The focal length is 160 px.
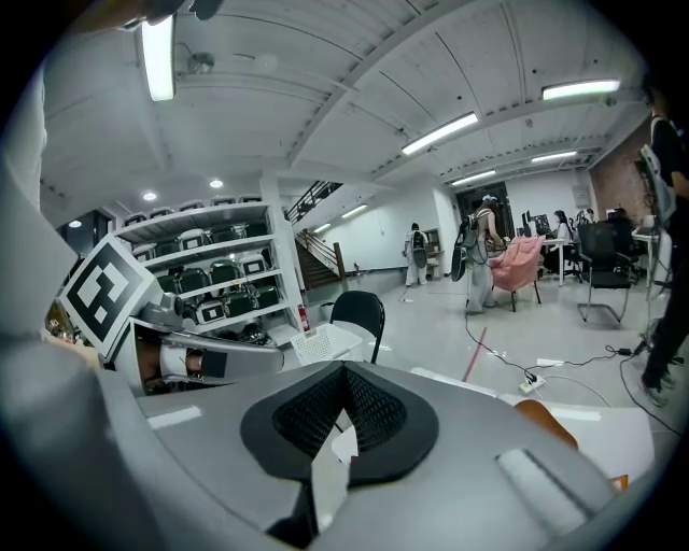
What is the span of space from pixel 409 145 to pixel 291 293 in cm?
279.7

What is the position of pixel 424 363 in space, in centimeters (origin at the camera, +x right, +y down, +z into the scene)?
(68.6, 70.6, 122.4)

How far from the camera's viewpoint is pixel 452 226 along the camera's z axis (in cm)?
423.4

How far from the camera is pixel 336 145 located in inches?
89.70

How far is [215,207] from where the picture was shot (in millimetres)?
1391

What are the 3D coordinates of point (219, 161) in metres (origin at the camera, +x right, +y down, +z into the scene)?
(-1.852, -1.758, 1.728)

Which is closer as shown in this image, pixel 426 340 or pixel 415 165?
pixel 426 340

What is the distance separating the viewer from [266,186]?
2135mm

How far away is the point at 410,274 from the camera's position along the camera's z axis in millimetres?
3658

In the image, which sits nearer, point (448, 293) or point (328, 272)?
point (448, 293)

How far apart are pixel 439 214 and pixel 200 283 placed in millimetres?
4953

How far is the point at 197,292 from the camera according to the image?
132.3cm

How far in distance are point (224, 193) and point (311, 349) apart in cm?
311.4

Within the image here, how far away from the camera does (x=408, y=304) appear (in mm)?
2683

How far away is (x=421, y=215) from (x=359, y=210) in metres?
2.374

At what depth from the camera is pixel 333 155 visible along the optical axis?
100.20 inches

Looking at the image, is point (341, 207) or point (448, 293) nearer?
point (448, 293)

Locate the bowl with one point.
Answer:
(543, 421)
